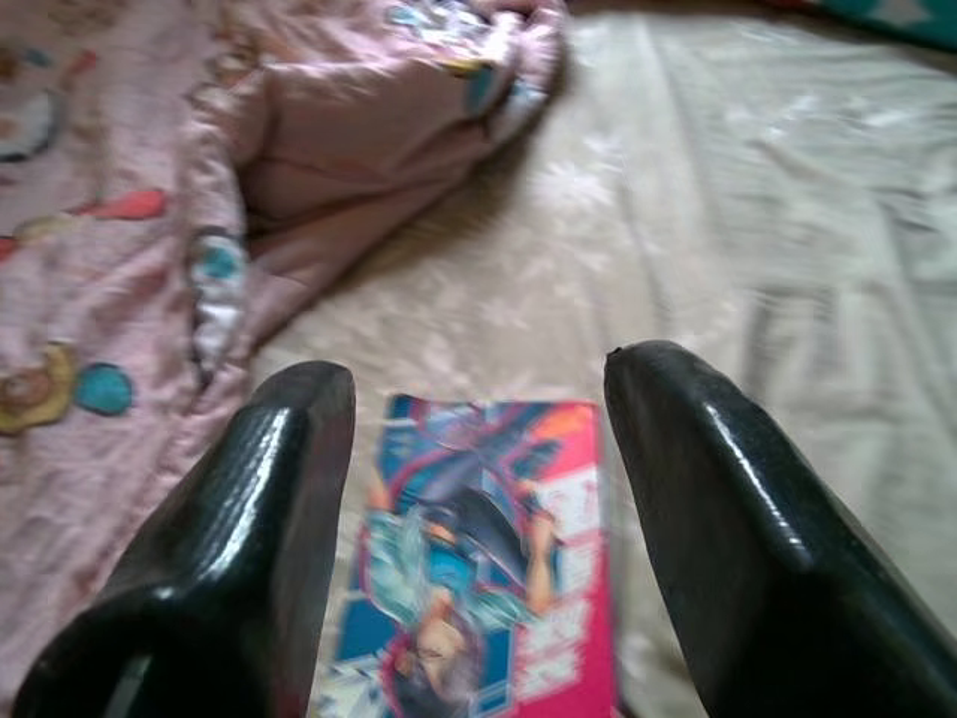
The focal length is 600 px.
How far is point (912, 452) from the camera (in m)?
0.404
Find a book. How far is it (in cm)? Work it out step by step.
Pixel: (476, 614)
Endpoints: (355, 556), (607, 556)
Size in pixels = 607 - 355 = 252 px
True size ~ 15.1 cm
Distance = focal length * true size / size in pixels = 600 * 15.1 / 252 = 36.0 cm
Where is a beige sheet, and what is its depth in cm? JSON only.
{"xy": [733, 187], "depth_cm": 61.7}
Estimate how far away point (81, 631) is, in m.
0.053
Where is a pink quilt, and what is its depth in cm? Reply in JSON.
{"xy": [207, 156], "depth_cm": 49.2}
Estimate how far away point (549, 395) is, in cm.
45.3
